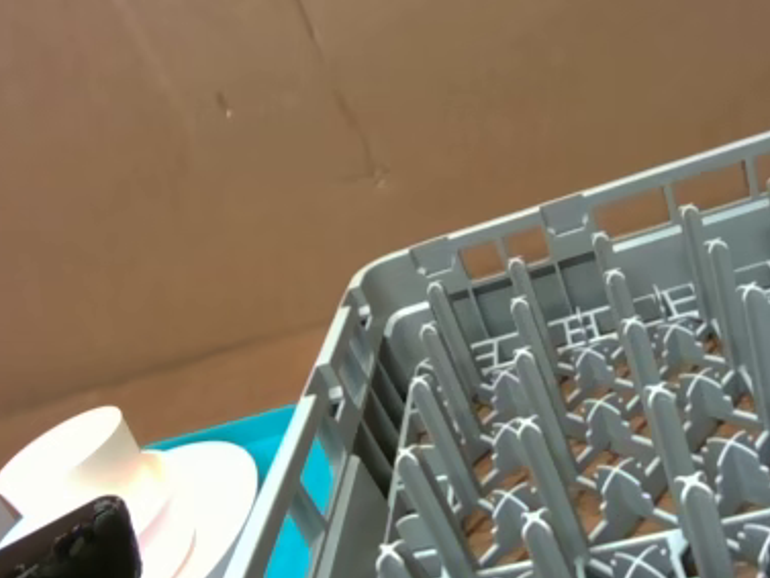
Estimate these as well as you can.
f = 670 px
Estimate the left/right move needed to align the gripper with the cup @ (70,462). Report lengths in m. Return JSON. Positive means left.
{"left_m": 0.216}

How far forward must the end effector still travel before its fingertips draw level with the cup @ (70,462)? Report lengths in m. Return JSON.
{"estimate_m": 0.225}

